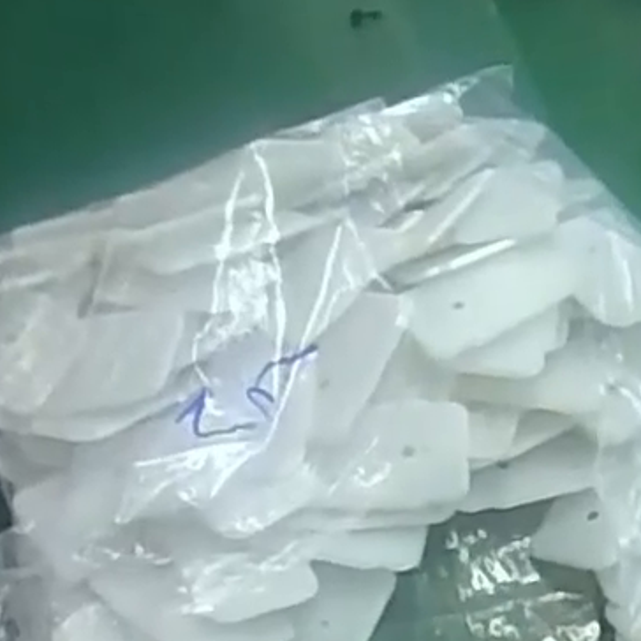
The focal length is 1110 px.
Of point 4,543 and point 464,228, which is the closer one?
point 4,543

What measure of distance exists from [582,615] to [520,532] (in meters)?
0.042

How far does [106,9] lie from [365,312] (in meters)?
0.953

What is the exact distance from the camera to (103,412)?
1.393ft

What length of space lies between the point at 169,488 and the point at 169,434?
0.023 m

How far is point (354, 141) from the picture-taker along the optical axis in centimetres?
47.9

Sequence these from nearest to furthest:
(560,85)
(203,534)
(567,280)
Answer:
(203,534)
(567,280)
(560,85)

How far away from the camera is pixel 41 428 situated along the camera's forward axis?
432 mm

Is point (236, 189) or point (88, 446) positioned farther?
point (236, 189)

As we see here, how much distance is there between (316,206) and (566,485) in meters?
0.162

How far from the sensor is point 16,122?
4.805 feet

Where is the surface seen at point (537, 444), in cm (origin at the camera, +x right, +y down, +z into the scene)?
(8.6, 4.9, 42.9)

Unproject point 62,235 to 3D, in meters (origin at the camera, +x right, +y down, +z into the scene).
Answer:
(-0.103, -0.033, 0.480)

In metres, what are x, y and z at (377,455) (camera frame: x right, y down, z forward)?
(0.022, 0.050, 0.411)

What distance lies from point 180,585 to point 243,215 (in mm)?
165

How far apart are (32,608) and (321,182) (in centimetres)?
20.6

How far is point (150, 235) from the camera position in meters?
0.465

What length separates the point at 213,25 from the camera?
4.126 feet

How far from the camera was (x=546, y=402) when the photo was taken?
1.398 ft

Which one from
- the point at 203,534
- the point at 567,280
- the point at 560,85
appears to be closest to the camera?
the point at 203,534

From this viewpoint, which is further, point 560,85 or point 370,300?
point 560,85

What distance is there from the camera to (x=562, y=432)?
42.7 centimetres

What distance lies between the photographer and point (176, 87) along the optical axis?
1.360m
